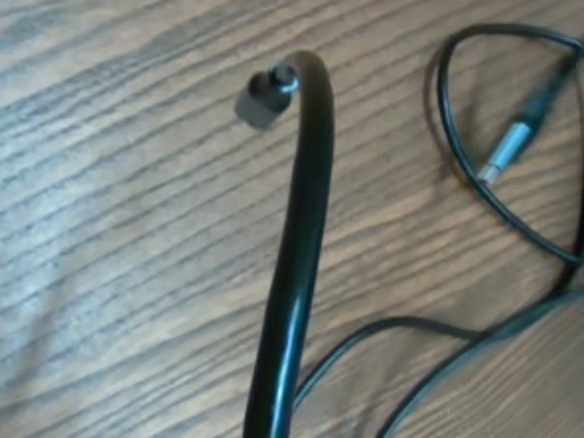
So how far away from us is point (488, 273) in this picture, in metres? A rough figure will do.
Approximately 0.32 metres.
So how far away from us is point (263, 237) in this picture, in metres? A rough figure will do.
Approximately 0.26 metres.
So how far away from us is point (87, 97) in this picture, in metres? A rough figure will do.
Approximately 0.24 metres.
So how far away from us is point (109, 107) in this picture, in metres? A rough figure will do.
Approximately 0.24 metres.
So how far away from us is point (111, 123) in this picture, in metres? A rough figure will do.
Approximately 0.24 metres.
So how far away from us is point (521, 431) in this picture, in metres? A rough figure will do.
Approximately 0.31 metres.
